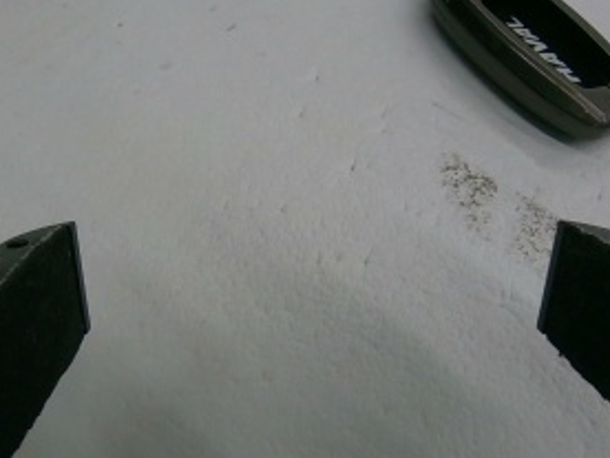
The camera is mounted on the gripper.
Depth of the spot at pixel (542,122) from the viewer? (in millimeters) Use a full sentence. The spot at pixel (542,122) is at a depth of 173 millimeters.
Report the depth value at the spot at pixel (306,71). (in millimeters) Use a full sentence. The spot at pixel (306,71) sits 177 millimeters from the camera.
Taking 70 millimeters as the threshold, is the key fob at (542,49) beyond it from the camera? yes
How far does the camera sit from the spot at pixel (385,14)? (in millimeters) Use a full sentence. The range from the camera to the spot at pixel (385,14) is 197 millimeters.
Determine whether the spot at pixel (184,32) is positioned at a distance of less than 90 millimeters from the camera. no
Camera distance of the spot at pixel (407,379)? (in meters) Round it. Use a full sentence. From the lens, the spot at pixel (407,379) is about 0.12 meters away.
